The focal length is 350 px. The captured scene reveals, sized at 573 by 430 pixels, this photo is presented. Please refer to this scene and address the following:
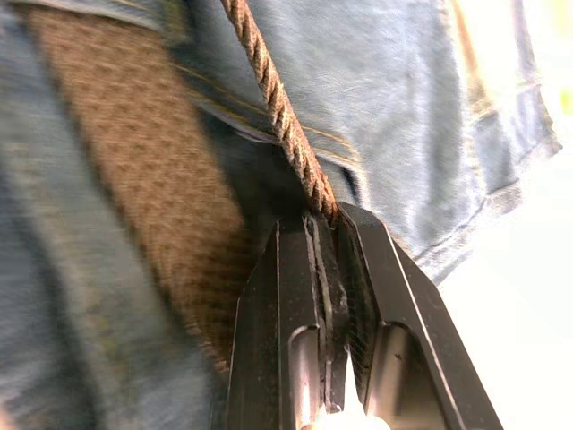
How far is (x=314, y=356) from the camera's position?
0.06 metres

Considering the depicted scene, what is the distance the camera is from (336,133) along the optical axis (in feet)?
0.42

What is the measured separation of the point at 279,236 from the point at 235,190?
3.1cm

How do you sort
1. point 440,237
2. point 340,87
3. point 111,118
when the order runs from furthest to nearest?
point 440,237
point 340,87
point 111,118

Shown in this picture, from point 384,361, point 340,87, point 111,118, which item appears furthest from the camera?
point 340,87

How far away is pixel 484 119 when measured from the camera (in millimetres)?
255

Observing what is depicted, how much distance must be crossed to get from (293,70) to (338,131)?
0.03m

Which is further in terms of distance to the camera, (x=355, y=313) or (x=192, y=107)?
(x=192, y=107)

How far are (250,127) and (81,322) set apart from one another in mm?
66

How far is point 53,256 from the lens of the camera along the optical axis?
7.5cm

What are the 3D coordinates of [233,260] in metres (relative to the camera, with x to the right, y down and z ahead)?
(-0.014, 0.013, 0.094)

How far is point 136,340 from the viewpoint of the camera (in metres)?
0.08

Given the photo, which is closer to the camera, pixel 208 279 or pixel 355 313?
pixel 355 313

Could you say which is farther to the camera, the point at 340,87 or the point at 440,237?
the point at 440,237

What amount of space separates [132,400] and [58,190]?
4.9cm

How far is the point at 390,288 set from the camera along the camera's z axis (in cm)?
6.2

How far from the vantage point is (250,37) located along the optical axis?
9.4 centimetres

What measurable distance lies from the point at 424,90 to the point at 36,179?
183mm

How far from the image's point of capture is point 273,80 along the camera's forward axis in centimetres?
9.1

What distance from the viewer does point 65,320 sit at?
0.242 feet

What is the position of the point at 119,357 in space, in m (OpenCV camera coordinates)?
(-0.036, 0.032, 0.076)

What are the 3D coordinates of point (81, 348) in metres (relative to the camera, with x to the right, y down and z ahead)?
(-0.043, 0.029, 0.074)
